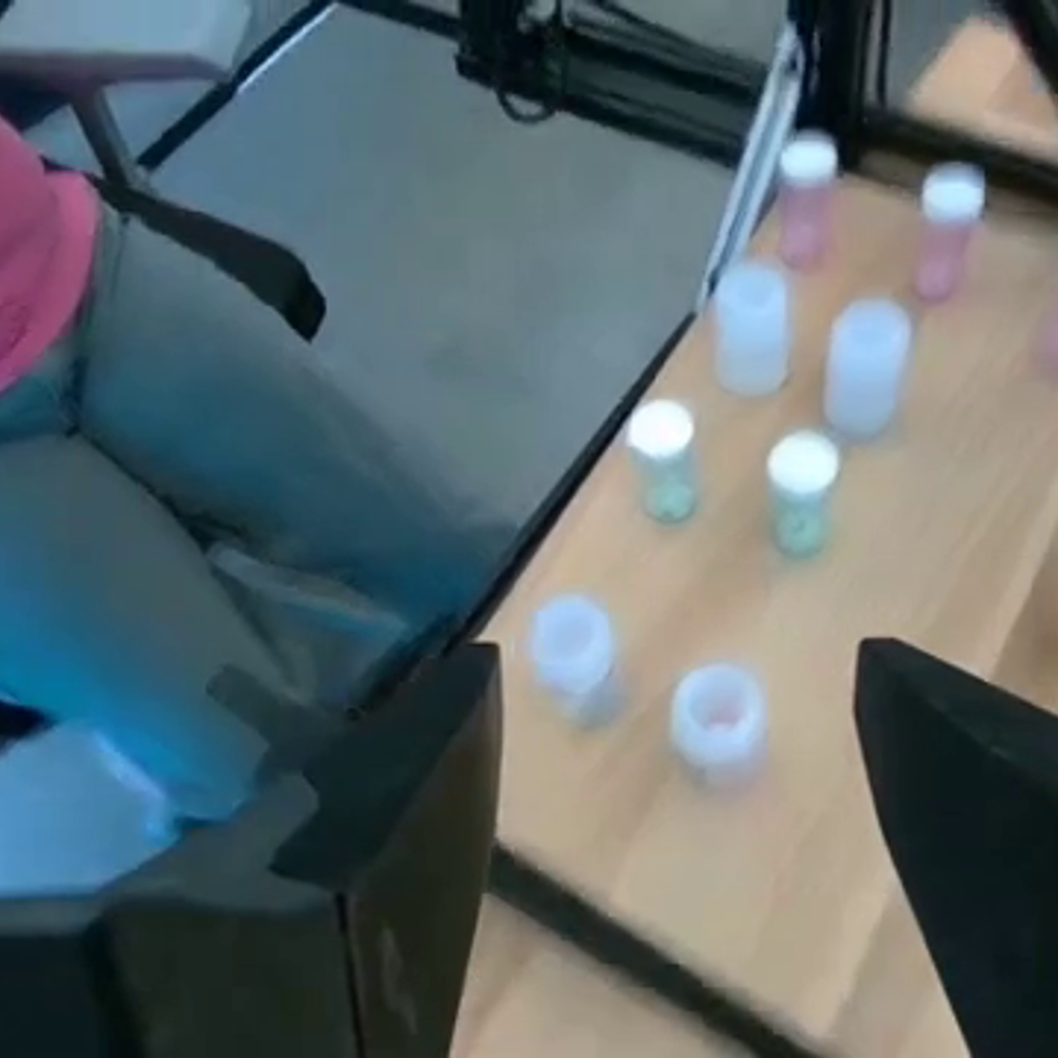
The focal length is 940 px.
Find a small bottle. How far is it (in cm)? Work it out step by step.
Position in the image: (956, 186)
Edge pixels: (945, 296), (955, 165)
Size in pixels = √((955 - 945)² + (296 - 165)²) = 131 px
Physical size ≈ 6.4 cm
Depth = focal length · physical size / size in pixels = 940 · 6.4 / 131 = 45.9 cm
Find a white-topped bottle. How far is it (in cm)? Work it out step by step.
Position in the image: (756, 292)
Edge pixels: (750, 263), (750, 395)
Size in pixels = 395 - 263 = 132 px
Physical size ≈ 6.4 cm
Depth = focal length · physical size / size in pixels = 940 · 6.4 / 132 = 45.6 cm
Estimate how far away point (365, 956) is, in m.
0.06
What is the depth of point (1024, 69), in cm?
61.4
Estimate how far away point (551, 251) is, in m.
1.82
